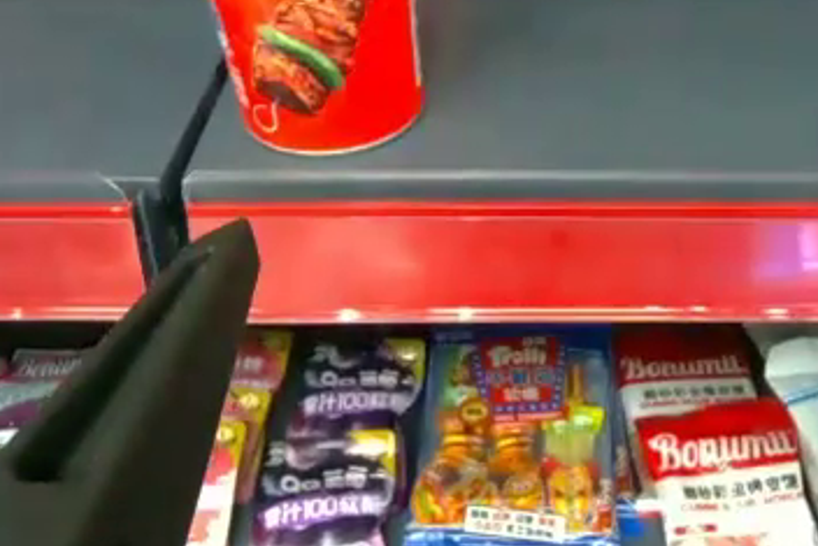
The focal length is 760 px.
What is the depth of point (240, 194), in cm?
24.6
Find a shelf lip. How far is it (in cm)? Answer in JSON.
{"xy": [549, 259], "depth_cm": 24.6}
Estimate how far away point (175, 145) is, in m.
0.261
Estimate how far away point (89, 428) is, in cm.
8.5
